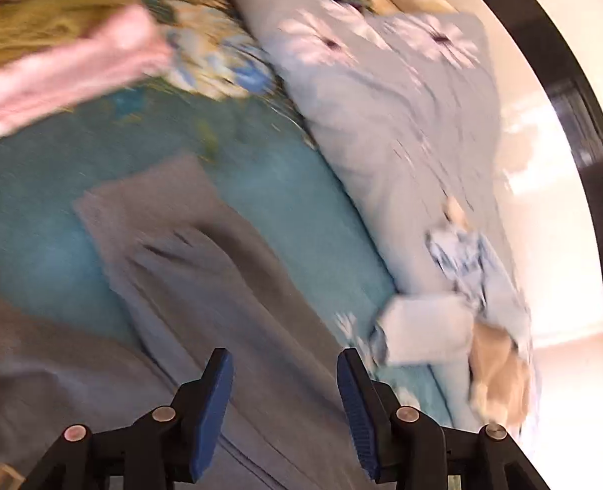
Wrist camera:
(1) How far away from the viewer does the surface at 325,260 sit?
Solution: 12.9 inches
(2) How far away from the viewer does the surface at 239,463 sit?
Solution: 7.2 inches
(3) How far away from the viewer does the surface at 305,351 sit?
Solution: 8.9 inches
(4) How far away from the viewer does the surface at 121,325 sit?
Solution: 6.6 inches
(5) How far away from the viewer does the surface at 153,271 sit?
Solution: 7.0 inches
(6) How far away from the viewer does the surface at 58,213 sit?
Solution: 6.2 inches
